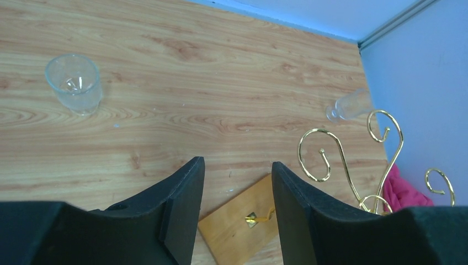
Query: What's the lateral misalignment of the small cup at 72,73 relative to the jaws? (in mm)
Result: I'd say 273 mm to the left.
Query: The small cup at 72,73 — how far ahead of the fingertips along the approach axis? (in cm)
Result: Estimated 24 cm.
